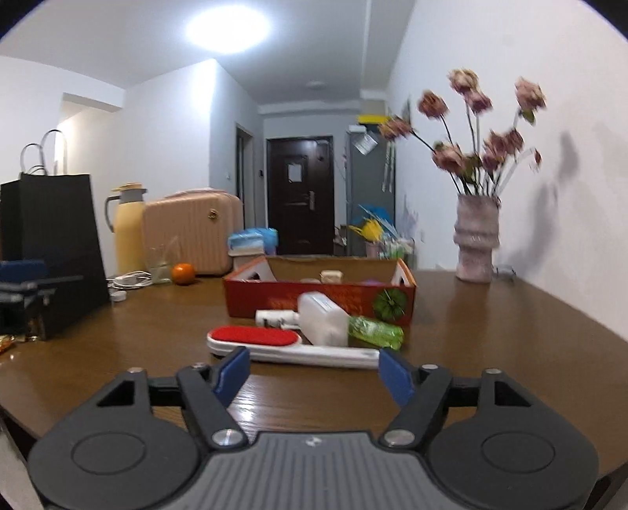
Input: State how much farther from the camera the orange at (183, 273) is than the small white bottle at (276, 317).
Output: 27 cm
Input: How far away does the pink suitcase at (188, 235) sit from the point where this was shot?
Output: 76 cm
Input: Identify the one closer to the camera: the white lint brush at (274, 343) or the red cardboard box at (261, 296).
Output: the white lint brush
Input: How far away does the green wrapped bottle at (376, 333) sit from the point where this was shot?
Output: 39 cm
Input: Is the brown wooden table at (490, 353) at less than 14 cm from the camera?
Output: no
